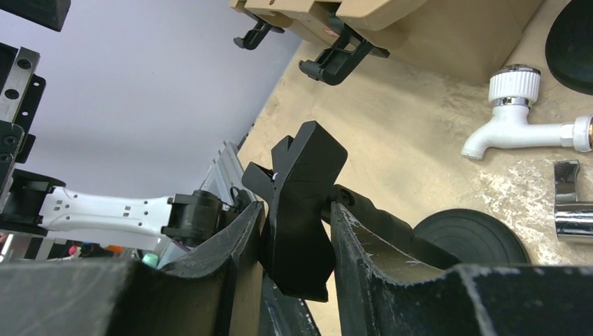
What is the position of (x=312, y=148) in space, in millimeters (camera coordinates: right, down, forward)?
(5, -11, 140)

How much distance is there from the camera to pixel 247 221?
116mm

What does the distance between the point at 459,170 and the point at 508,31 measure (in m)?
0.14

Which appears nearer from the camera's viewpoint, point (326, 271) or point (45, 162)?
point (326, 271)

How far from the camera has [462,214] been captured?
0.936ft

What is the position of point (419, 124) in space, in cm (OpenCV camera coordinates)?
(14.1, -5.7, 36.2)

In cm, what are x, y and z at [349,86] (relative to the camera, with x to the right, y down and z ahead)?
(7.5, -13.6, 48.3)

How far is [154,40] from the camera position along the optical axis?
593 mm

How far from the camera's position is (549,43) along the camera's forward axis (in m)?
0.27

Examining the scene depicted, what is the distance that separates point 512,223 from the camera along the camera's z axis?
0.853 feet

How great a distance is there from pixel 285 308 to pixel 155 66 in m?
0.53

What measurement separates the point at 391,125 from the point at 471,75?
4.53 inches

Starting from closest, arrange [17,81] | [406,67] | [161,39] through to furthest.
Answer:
[17,81] < [406,67] < [161,39]

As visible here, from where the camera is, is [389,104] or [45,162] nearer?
[389,104]

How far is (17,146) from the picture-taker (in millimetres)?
168

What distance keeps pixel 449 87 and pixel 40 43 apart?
2.186 ft

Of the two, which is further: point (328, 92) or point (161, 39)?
point (161, 39)

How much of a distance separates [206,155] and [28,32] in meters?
0.40

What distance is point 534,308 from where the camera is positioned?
0.03m

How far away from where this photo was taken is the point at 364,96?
1.476ft

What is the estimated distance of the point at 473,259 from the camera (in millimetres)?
267

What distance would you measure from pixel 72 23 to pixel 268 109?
1.252 ft

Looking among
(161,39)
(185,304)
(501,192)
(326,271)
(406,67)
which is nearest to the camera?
(185,304)
